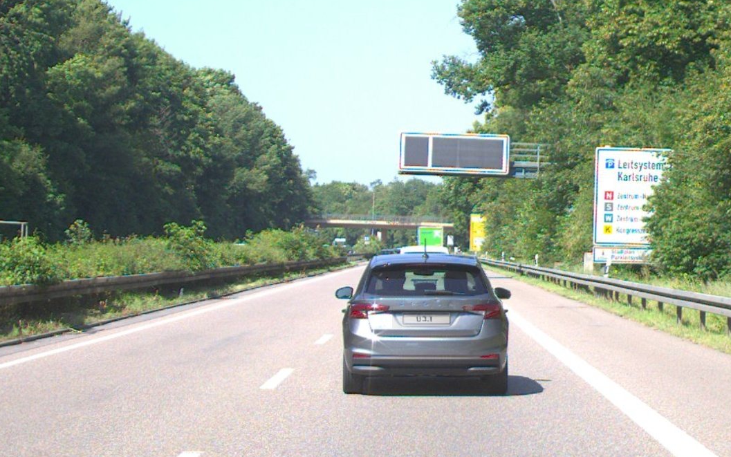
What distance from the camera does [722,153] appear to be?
6303 cm

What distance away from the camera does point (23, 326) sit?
38653mm

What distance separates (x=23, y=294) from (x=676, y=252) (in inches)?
1232

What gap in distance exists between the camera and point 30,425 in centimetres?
2003

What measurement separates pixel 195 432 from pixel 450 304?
13.6 feet

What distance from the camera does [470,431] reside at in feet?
64.9

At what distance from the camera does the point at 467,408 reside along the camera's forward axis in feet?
74.4

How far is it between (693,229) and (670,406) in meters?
39.0

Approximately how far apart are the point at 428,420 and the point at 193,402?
3.17m

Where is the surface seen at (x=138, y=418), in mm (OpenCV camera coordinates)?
(-2021, 1685, 21230)

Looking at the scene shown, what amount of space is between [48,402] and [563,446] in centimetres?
663

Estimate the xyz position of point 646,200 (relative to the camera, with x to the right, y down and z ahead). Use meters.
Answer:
(8.67, -0.87, 73.06)

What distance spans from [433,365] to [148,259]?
36.2m

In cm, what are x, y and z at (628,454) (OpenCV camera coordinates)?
(198, 170, 1784)

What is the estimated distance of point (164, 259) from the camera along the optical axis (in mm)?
61315

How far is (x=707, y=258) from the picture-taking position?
200ft

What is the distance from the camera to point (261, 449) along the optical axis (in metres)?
18.0

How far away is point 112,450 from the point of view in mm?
17720
